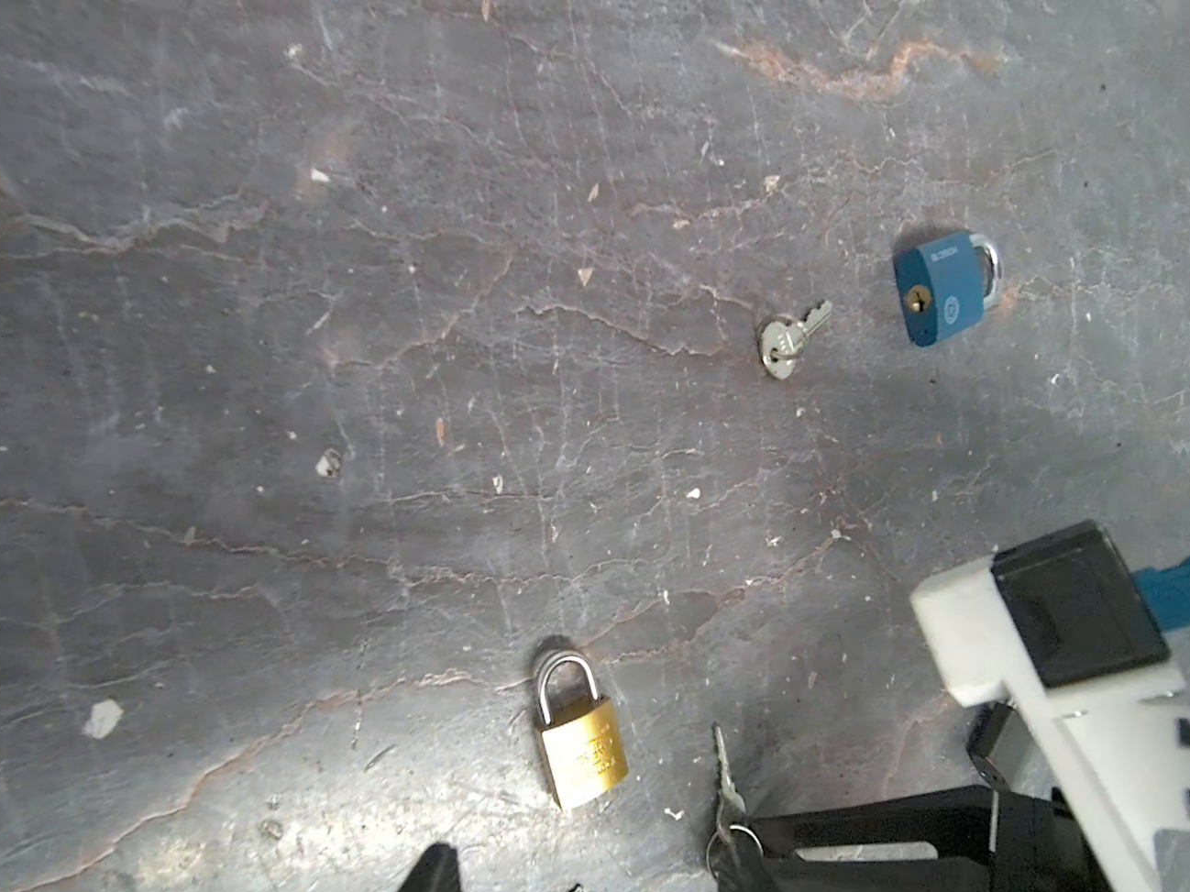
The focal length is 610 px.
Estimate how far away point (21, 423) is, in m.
0.131
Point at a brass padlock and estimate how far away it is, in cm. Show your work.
Location: (582, 735)
Endpoints: (539, 736), (616, 717)
Apparent size = sqrt((616 - 539)**2 + (736 - 717)**2) = 79 px
True size ~ 2.4 cm
Distance = focal length * true size / apparent size = 610 * 2.4 / 79 = 18.5 cm
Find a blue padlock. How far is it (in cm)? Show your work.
Location: (949, 272)
Endpoints: (935, 241), (965, 328)
Apparent size = sqrt((965 - 935)**2 + (328 - 241)**2) = 92 px
True size ~ 3.6 cm
Distance = focal length * true size / apparent size = 610 * 3.6 / 92 = 23.9 cm
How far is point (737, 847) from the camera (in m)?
0.091
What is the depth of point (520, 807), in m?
0.186
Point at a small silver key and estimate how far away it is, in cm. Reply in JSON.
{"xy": [784, 337], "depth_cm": 22.9}
